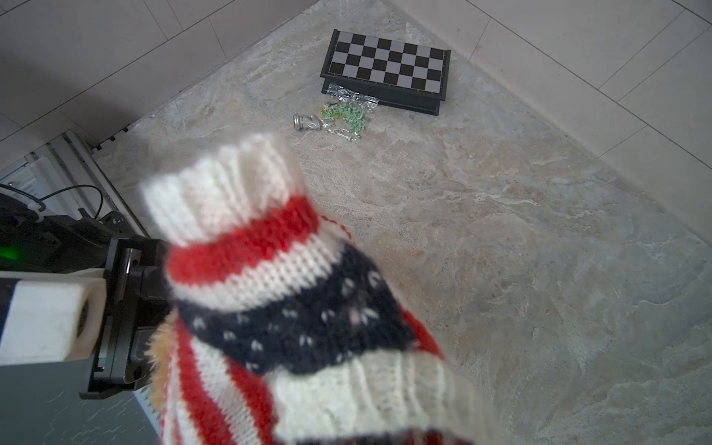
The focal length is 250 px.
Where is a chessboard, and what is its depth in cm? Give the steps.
Pixel: (396, 71)
Opposite edges: (324, 61), (446, 83)
Apparent span = √((446 − 324)² + (83 − 61)²) = 124 px
Actual span ≈ 24.6 cm
Depth = focal length × actual span ÷ apparent span = 250 × 24.6 ÷ 124 = 49.6 cm
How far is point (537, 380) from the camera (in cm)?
38.1
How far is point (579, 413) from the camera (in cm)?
37.0
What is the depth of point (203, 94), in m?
0.52
